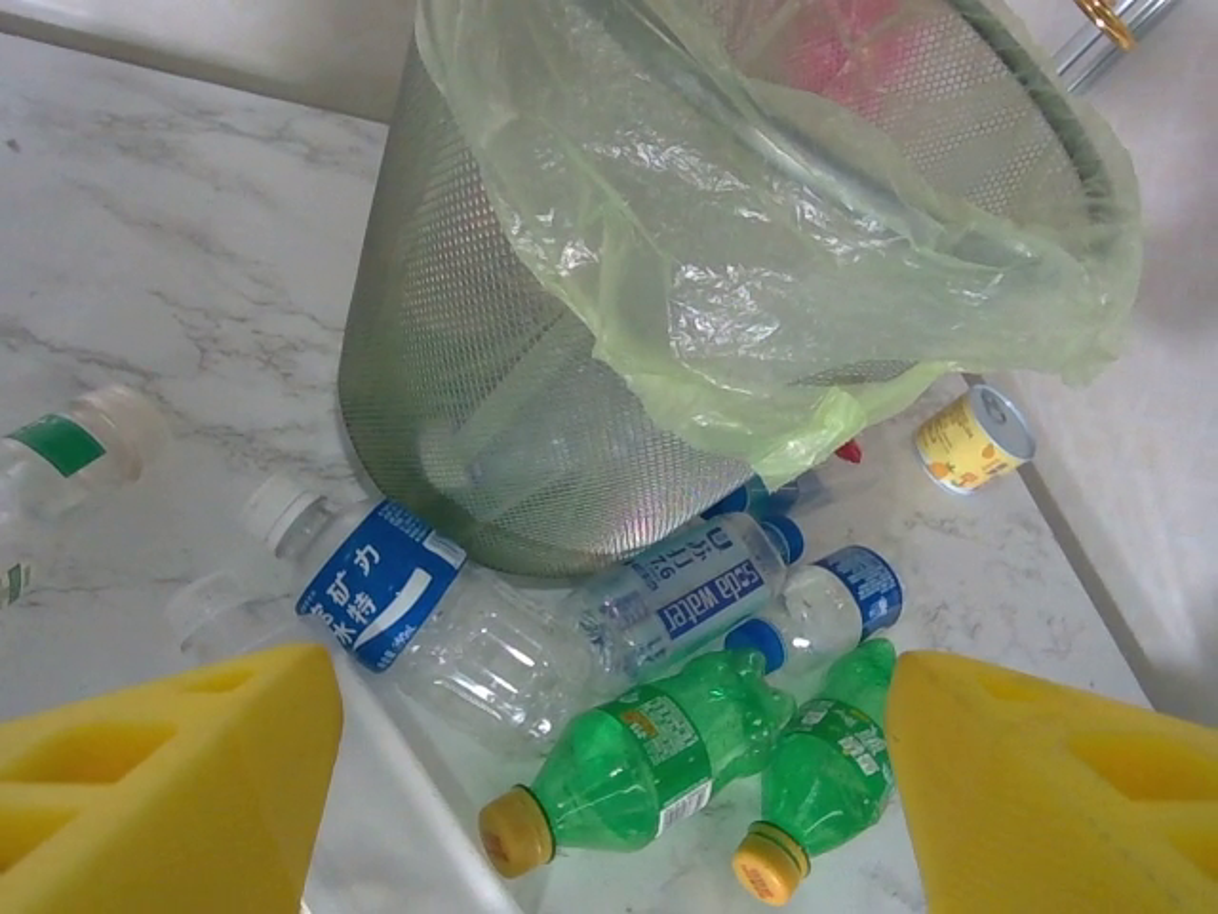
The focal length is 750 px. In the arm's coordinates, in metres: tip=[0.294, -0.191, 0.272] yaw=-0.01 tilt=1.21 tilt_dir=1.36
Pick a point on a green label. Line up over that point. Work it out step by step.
Green label: pixel (67, 448)
Where the gripper would land: (291, 890)
Offset right in the image ≈ -0.125 m
Offset up in the image ≈ 0.137 m
Image right, in the arm's axes = (cos(yaw), sin(yaw)) = (cos(-0.01), sin(-0.01)) = (1.000, -0.010)
Image up, in the arm's axes = (-sin(yaw), cos(yaw)) = (0.010, 1.000)
Move = offset right × image right + offset up × image up = -0.125 × (1.000, -0.010) + 0.137 × (0.010, 1.000) = (-0.124, 0.138) m
New position = tip + move = (0.294, -0.191) + (-0.124, 0.138) = (0.170, -0.053) m
Length of the move = √((-0.124)² + 0.138²) = 0.186 m
Lined up before the move (within 0.02 m)? 0.186 ≥ 0.02, so no
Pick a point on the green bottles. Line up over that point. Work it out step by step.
Green bottles: pixel (657, 753)
Where the gripper would land: (291, 890)
Offset right in the image ≈ 0.126 m
Offset up in the image ≈ 0.054 m
Image right, in the arm's axes = (cos(yaw), sin(yaw)) = (cos(-0.01), sin(-0.01)) = (1.000, -0.010)
Image up, in the arm's axes = (-sin(yaw), cos(yaw)) = (0.010, 1.000)
Move = offset right × image right + offset up × image up = 0.126 × (1.000, -0.010) + 0.054 × (0.010, 1.000) = (0.127, 0.053) m
New position = tip + move = (0.294, -0.191) + (0.127, 0.053) = (0.421, -0.138) m
Length of the move = √(0.127² + 0.053²) = 0.138 m
Lined up before the move (within 0.02 m)? 0.138 ≥ 0.02, so no
